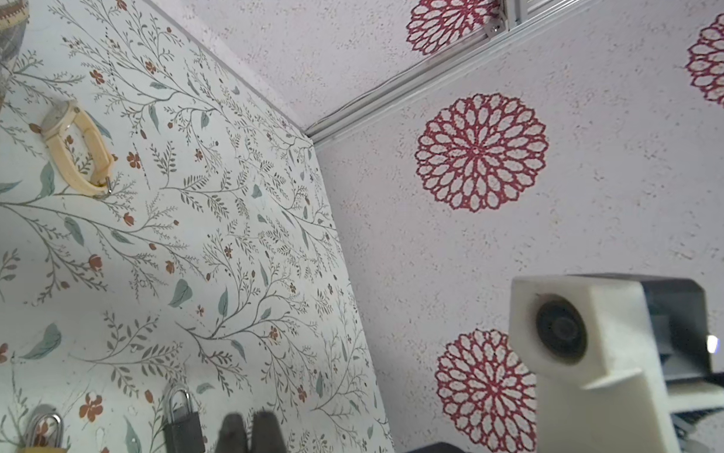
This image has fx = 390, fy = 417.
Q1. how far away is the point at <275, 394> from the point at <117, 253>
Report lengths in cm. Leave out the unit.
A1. 22.9

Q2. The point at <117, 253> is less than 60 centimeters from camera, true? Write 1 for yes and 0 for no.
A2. 1

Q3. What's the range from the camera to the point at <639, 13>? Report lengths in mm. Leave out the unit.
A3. 734

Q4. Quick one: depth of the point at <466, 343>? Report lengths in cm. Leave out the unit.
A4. 73.5

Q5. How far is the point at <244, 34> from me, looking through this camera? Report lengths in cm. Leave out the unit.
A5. 60.2

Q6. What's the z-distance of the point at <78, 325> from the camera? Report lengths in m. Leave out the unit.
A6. 0.230

